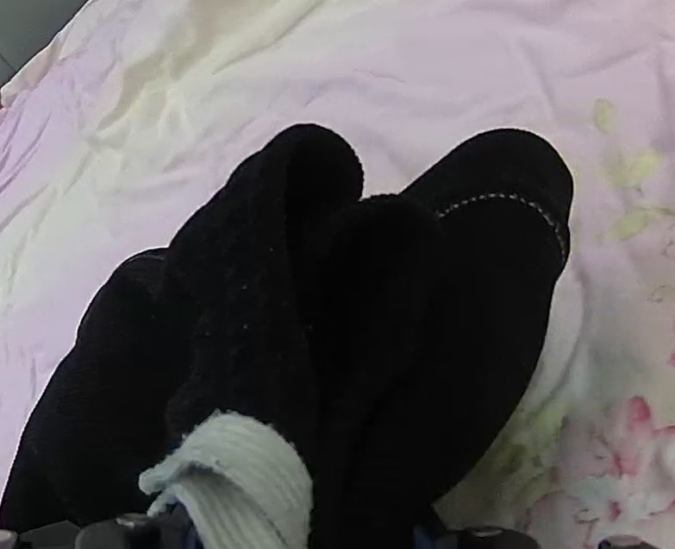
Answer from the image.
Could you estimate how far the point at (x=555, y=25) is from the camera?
~34.9 cm
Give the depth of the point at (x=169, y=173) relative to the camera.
~53.9 cm
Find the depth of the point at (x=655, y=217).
~25.9 cm
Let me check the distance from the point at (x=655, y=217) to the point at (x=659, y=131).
~4.8 cm
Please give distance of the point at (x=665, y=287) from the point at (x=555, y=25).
~18.6 cm
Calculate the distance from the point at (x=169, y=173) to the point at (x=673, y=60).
~40.5 cm
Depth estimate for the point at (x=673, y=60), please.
~28.6 cm
